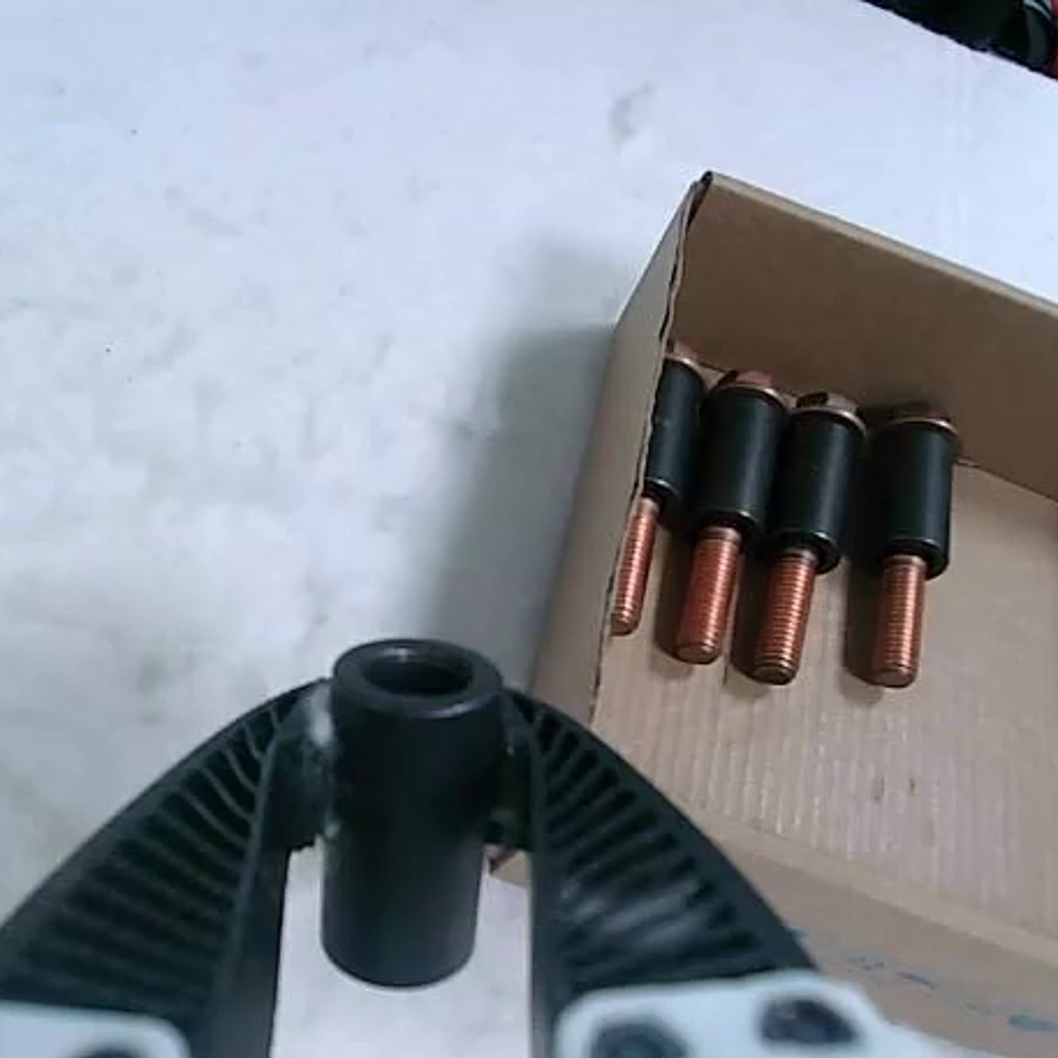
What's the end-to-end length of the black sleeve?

0.044 meters

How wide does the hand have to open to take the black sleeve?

0.021 meters

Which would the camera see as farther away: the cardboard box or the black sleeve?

The cardboard box

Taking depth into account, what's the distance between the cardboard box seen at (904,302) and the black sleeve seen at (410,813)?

0.176 meters

